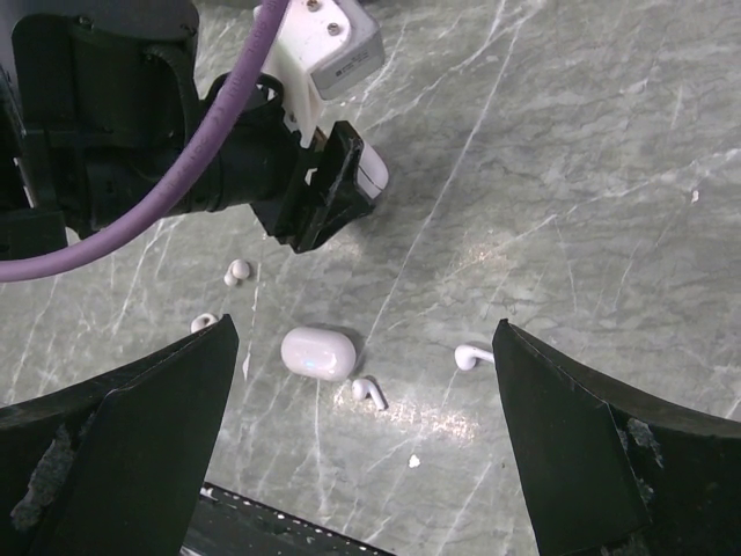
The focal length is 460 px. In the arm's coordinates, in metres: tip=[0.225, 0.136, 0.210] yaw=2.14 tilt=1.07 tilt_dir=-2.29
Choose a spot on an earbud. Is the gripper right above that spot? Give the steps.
Earbud: pixel (364, 387)
Going straight down, the gripper lands at: (501, 332)
Offset right in the image ≈ -0.104 m
Offset up in the image ≈ -0.042 m
Image right, in the arm's axes = (cos(yaw), sin(yaw)) = (cos(2.14), sin(2.14)) = (-0.539, 0.842)
Image up, in the arm's axes = (-sin(yaw), cos(yaw)) = (-0.842, -0.539)
Move = offset right × image right + offset up × image up = -0.104 × (-0.539, 0.842) + (-0.042) × (-0.842, -0.539) = (0.091, -0.065) m
Target = tip + move = (0.225, 0.136) + (0.091, -0.065) = (0.316, 0.071) m
Length of the move = √(0.091² + (-0.065)²) = 0.112 m
Lined up (within 0.02 m)? 0.112 ≥ 0.02, so no
